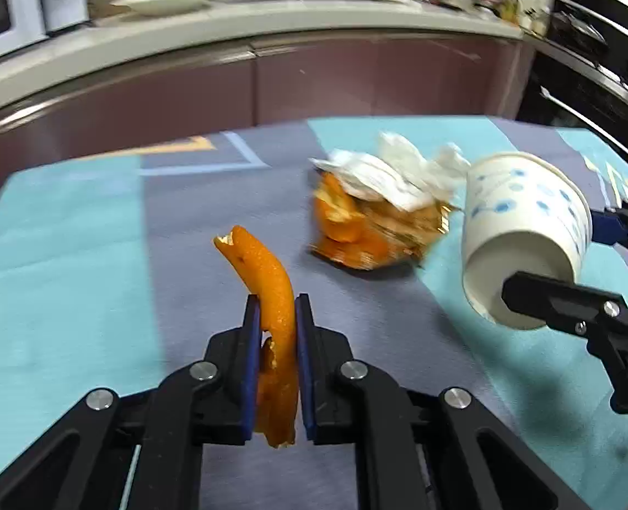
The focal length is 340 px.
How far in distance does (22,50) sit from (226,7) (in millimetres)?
403

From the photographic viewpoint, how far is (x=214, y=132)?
1.831 ft

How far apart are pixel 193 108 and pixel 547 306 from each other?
55.2cm

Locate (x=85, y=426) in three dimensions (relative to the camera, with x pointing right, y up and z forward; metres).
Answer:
(-0.048, -0.039, 0.055)

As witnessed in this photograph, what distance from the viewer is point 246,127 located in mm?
597

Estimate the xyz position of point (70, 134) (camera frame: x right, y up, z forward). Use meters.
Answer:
(-0.356, 0.172, 0.383)

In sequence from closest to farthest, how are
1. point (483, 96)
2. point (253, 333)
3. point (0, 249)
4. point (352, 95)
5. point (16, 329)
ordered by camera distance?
point (253, 333) → point (16, 329) → point (0, 249) → point (352, 95) → point (483, 96)

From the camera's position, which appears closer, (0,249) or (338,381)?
(338,381)

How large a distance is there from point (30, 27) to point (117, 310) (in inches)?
21.37

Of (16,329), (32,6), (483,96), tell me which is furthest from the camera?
(483,96)

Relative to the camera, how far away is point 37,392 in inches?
5.22

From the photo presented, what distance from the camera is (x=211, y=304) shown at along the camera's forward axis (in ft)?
0.632

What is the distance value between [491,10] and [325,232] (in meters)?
2.082

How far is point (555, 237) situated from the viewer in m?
0.105

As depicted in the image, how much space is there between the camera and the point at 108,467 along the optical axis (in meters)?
0.052

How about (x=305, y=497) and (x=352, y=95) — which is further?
(x=352, y=95)

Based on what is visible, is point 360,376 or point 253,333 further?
point 253,333

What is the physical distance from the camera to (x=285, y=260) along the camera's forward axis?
0.220 meters

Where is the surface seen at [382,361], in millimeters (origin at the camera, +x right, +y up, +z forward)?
(39, -60, 181)

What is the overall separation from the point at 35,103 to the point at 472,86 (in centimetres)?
133.5

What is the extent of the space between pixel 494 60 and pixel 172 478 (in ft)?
5.098

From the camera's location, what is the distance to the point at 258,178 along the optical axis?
0.894 feet

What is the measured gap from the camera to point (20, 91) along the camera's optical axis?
287mm
